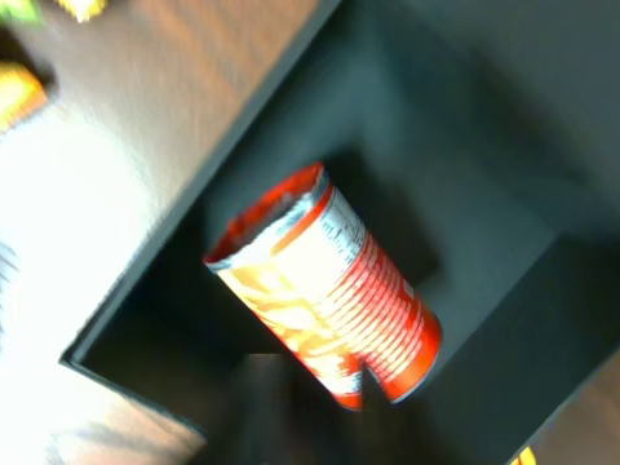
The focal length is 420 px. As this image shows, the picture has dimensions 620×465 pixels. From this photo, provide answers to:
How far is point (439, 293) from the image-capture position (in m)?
0.26

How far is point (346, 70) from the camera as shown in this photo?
0.722ft

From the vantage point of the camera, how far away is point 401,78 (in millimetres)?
207

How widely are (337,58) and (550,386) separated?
0.20 m

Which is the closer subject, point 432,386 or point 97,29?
point 97,29

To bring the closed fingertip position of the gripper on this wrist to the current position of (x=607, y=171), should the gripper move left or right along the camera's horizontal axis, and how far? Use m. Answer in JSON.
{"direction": "right", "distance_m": 0.122}

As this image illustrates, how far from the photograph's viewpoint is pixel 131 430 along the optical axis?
0.26 meters

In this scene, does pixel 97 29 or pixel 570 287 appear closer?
pixel 97 29

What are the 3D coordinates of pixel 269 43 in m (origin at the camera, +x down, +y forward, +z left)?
(-0.097, 0.213, 0.021)

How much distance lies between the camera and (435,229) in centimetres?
25.1

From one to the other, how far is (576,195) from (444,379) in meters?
0.14

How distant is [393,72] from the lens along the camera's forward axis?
208 mm

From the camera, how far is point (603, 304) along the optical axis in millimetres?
211

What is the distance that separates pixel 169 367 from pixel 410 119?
178 mm

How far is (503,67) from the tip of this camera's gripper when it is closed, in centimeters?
13.1

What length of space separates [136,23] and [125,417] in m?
0.22

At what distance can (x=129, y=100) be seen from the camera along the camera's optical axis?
21.0 cm

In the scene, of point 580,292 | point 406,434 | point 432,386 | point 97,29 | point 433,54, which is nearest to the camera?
point 406,434

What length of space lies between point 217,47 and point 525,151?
0.508 feet

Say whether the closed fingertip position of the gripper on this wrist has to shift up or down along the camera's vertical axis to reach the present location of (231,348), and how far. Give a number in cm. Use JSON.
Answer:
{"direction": "down", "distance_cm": 3.5}

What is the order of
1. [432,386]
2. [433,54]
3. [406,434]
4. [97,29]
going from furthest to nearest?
1. [432,386]
2. [97,29]
3. [433,54]
4. [406,434]

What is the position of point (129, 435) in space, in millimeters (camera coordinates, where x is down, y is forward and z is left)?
(126, 258, 112)

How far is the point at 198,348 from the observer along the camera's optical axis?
0.23m

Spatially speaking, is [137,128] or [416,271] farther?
[416,271]

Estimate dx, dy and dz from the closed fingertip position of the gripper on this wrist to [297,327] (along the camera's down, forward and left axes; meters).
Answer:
(0.001, 0.063, 0.004)

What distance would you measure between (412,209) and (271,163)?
0.09 m

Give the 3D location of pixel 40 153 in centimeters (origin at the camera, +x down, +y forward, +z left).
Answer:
(-4.0, 20.9, 13.6)
